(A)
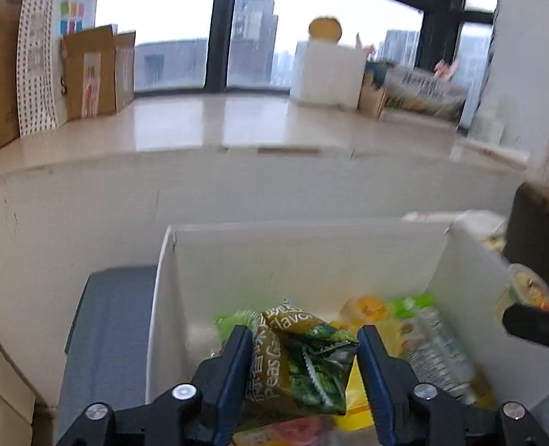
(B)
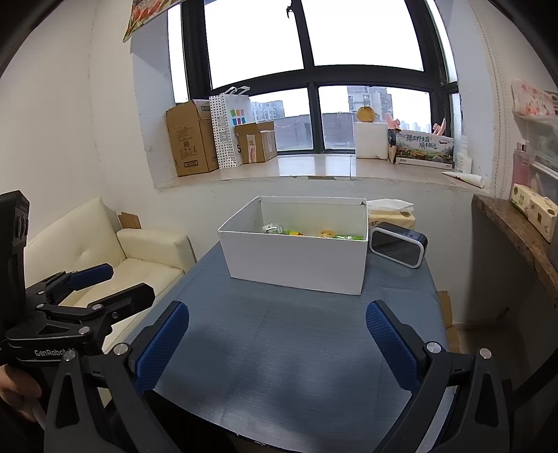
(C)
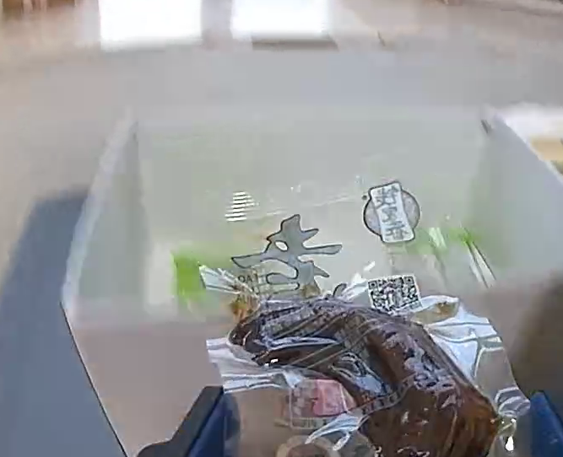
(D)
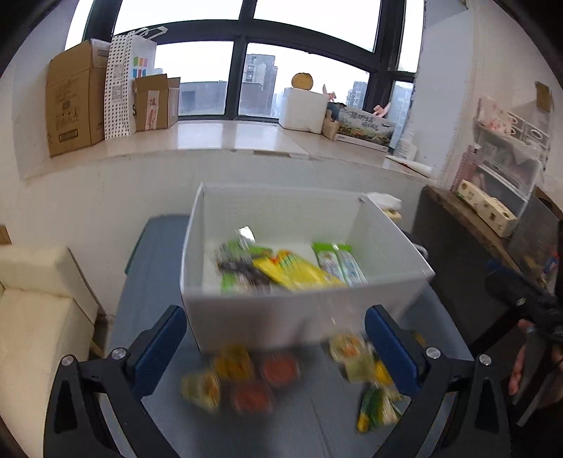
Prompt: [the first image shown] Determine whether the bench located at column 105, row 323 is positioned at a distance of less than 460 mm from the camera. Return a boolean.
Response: true

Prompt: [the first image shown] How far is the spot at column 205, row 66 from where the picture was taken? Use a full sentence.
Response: In camera coordinates, the spot at column 205, row 66 has a depth of 823 mm.

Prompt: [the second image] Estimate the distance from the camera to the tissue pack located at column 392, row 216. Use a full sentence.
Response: The range from the camera to the tissue pack located at column 392, row 216 is 474 mm.

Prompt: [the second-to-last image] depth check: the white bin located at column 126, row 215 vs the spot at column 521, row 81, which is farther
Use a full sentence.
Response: For the white bin located at column 126, row 215 versus the spot at column 521, row 81, the deeper object is the spot at column 521, row 81.

